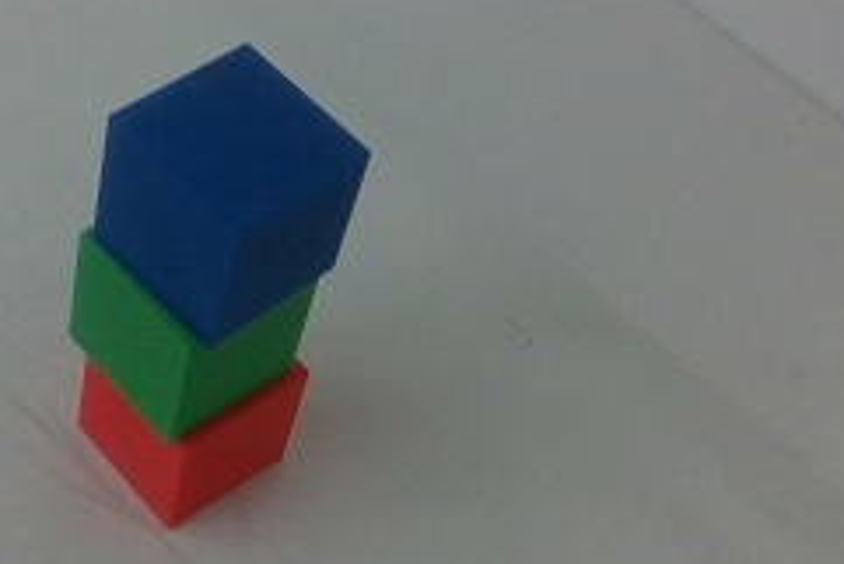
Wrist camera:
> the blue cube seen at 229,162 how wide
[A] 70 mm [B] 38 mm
[A] 70 mm
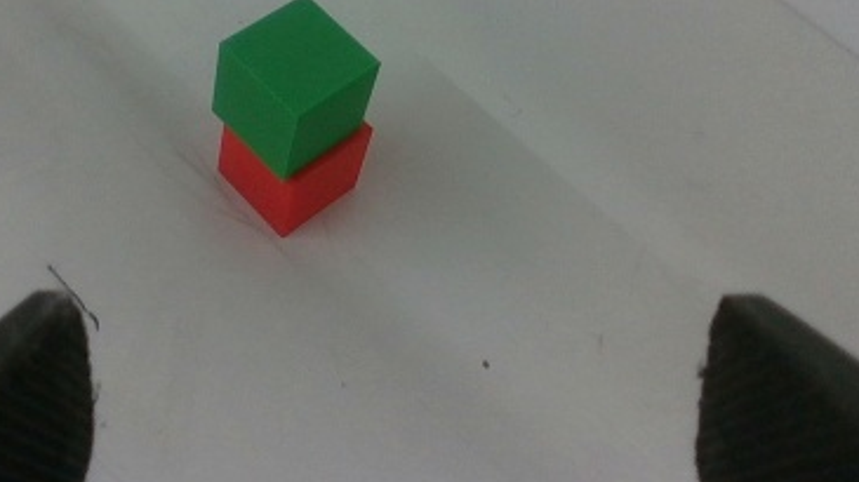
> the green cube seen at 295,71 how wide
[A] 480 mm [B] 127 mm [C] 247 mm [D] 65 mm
[D] 65 mm
